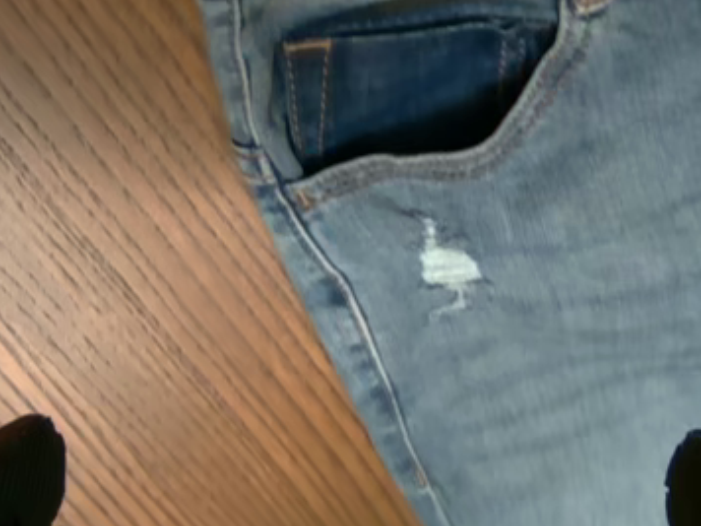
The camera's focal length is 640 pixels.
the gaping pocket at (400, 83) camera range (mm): 201
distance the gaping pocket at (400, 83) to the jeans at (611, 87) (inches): 2.9
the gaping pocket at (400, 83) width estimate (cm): 4.5
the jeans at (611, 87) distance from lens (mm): 217
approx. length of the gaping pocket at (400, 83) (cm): 8.3
